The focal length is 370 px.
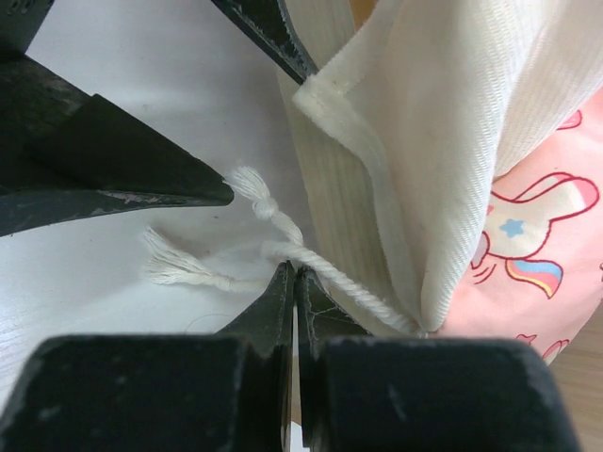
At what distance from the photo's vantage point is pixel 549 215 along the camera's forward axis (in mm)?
87

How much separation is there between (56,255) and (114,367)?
158 mm

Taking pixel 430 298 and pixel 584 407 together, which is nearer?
pixel 430 298

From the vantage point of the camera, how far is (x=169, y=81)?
19.6cm

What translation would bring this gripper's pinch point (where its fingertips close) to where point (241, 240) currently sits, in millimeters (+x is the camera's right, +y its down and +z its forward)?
(-33, -9, 63)

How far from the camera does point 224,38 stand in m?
0.22

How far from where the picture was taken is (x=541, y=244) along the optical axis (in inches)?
3.50

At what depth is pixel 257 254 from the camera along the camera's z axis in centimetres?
21.7

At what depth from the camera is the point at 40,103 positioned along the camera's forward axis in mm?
97

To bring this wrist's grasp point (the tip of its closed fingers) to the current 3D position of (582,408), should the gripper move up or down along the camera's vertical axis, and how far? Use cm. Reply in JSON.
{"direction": "down", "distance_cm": 5.0}

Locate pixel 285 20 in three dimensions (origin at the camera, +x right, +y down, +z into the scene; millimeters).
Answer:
(-4, -50, 88)

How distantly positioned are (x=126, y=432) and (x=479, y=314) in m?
0.09

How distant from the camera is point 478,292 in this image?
95 millimetres

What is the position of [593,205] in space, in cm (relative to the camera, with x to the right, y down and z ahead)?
(6.9, -0.5, 8.6)

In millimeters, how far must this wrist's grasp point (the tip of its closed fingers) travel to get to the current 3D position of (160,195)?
62

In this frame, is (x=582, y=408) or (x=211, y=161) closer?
(x=582, y=408)

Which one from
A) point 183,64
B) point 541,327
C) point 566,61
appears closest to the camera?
point 566,61

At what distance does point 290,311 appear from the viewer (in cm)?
9.6

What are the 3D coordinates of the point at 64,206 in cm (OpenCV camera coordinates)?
(-5.7, -0.5, 8.8)

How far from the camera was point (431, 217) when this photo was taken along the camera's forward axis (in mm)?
92

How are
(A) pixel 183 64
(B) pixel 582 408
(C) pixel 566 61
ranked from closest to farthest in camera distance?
(C) pixel 566 61
(B) pixel 582 408
(A) pixel 183 64

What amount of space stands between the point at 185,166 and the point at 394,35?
78 millimetres

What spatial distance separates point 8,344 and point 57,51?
13.1 centimetres

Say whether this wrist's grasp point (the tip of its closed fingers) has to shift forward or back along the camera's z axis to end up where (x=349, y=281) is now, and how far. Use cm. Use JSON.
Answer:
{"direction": "back", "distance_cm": 2.6}

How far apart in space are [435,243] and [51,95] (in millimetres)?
112

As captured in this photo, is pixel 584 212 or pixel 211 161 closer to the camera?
pixel 584 212

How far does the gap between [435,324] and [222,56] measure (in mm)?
190
